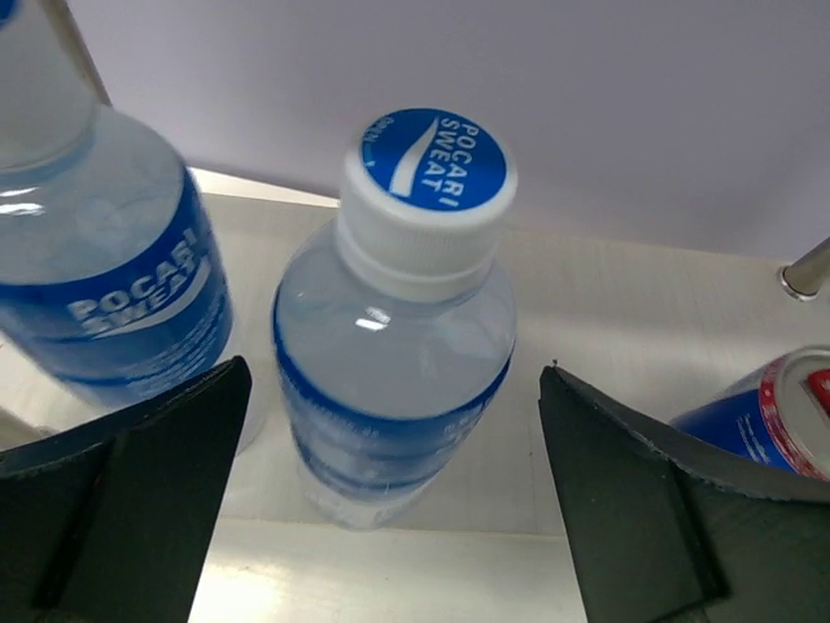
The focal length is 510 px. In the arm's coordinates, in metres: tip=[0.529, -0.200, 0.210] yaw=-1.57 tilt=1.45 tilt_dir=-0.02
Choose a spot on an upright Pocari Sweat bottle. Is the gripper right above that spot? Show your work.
Upright Pocari Sweat bottle: pixel (396, 323)
Going straight down, the gripper lands at: (392, 375)
Error right in the image ≈ -0.005 m
Error up in the image ≈ -0.011 m, after correcting for the viewing angle (in raw pixels, the point is above the landing spot)
Image right, in the arm's axes = (cos(yaw), sin(yaw)) = (cos(-1.57), sin(-1.57)) = (0.001, -1.000)
Image up, in the arm's axes = (-sin(yaw), cos(yaw)) = (1.000, 0.001)
Move = error right × image right + error up × image up = -0.005 × (0.001, -1.000) + (-0.011) × (1.000, 0.001) = (-0.011, 0.005) m
Target = tip + move = (0.529, -0.200) + (-0.011, 0.005) = (0.518, -0.195) m
Distance to move = √((-0.011)² + 0.005²) = 0.012 m
Lined up (within 0.02 m)? 0.012 < 0.02, so yes
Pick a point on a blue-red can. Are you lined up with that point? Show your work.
Blue-red can: pixel (772, 417)
Going straight down, the gripper lands at: (392, 375)
Error right in the image ≈ 0.122 m
Error up in the image ≈ -0.006 m
Image right, in the arm's axes = (cos(yaw), sin(yaw)) = (cos(-1.57), sin(-1.57)) = (0.001, -1.000)
Image up, in the arm's axes = (-sin(yaw), cos(yaw)) = (1.000, 0.001)
Move = error right × image right + error up × image up = 0.122 × (0.001, -1.000) + (-0.006) × (1.000, 0.001) = (-0.006, -0.122) m
Target = tip + move = (0.529, -0.200) + (-0.006, -0.122) = (0.523, -0.322) m
Distance to move = √((-0.006)² + (-0.122)²) = 0.122 m
Lined up (within 0.02 m)? 0.122 ≥ 0.02, so no
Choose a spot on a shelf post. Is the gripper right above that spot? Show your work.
Shelf post: pixel (806, 270)
Going straight down, the gripper lands at: (392, 375)
Error right in the image ≈ 0.300 m
Error up in the image ≈ 0.153 m
Image right, in the arm's axes = (cos(yaw), sin(yaw)) = (cos(-1.57), sin(-1.57)) = (0.001, -1.000)
Image up, in the arm's axes = (-sin(yaw), cos(yaw)) = (1.000, 0.001)
Move = error right × image right + error up × image up = 0.300 × (0.001, -1.000) + 0.153 × (1.000, 0.001) = (0.153, -0.300) m
Target = tip + move = (0.529, -0.200) + (0.153, -0.300) = (0.682, -0.500) m
Distance to move = √(0.153² + (-0.300)²) = 0.337 m
Lined up (within 0.02 m)? 0.337 ≥ 0.02, so no
